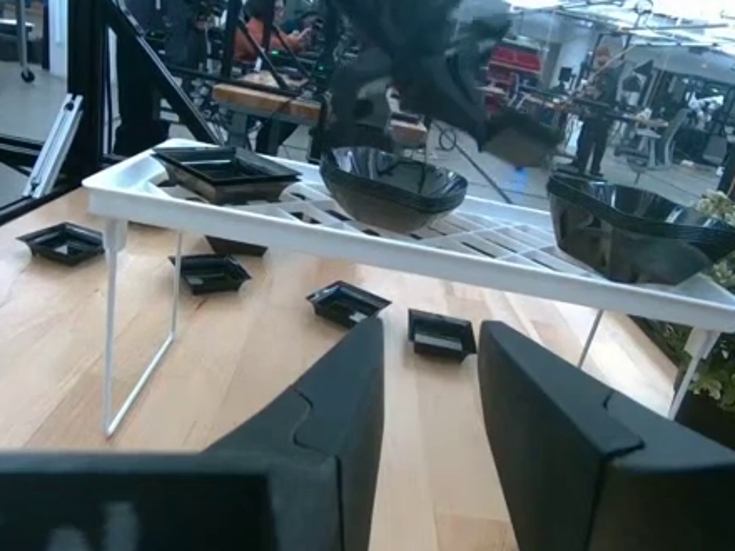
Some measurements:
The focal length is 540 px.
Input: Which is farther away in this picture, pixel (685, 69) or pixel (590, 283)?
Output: pixel (685, 69)
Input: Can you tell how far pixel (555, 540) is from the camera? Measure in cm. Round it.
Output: 7 centimetres
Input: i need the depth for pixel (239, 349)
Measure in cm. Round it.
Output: 42 centimetres
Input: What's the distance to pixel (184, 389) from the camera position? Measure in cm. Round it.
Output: 37 centimetres
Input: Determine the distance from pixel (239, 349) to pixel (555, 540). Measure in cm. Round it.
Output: 38 centimetres
